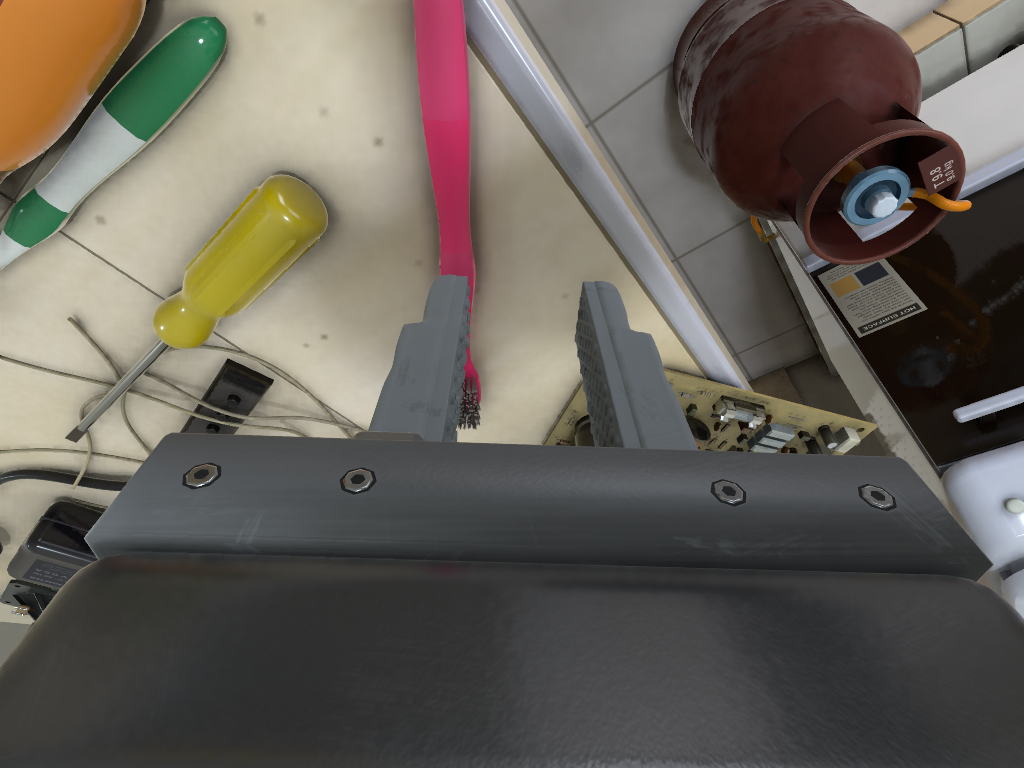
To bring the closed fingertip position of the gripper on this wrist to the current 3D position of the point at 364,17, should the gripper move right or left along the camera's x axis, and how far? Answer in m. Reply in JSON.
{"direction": "left", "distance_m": 0.045}

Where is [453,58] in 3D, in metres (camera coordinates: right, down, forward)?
(-0.016, -0.091, 0.148)

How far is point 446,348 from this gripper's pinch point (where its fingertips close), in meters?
0.05

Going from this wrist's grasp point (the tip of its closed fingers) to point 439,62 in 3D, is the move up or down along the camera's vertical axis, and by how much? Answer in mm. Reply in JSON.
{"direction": "up", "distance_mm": 67}

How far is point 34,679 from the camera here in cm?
4.9

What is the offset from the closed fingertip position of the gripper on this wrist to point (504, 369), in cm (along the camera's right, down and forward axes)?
(-0.7, 1.6, 8.7)

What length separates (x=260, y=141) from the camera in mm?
174

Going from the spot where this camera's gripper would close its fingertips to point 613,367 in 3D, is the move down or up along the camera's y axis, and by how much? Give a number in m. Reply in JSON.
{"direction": "down", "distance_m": 0.020}

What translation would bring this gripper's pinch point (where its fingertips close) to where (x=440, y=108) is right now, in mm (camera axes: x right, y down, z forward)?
(-25, -58, -5)

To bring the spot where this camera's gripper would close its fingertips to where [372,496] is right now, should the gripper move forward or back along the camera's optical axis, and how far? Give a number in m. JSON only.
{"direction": "back", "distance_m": 0.093}

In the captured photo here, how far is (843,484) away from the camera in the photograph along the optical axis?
75 mm

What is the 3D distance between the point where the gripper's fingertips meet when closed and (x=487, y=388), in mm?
101

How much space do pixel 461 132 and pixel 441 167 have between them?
0.01 metres

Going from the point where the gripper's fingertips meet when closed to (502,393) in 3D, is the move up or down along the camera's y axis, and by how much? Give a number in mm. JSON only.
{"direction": "down", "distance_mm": 28}

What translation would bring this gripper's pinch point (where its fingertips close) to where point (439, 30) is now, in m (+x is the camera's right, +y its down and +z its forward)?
(-0.023, -0.072, -0.019)

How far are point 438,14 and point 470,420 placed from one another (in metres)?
0.16

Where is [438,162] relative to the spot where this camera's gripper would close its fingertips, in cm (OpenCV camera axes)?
(-2.7, -4.7, 0.7)

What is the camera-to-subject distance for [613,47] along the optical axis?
102.4 centimetres

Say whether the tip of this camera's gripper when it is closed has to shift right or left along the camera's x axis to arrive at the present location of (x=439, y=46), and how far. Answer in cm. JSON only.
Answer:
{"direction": "left", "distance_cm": 2.3}
